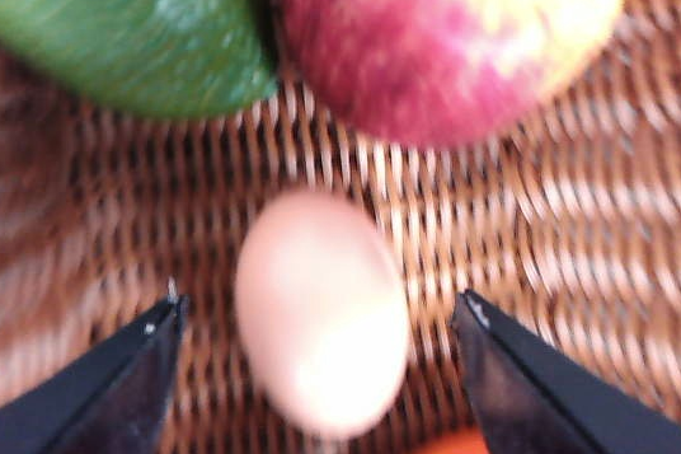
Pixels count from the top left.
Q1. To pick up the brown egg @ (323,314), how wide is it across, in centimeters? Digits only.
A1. 4.2

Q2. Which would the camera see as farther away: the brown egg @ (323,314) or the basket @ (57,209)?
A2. basket

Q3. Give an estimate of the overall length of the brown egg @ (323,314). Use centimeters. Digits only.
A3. 6.1

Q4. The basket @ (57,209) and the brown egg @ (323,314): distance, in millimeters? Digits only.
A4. 79

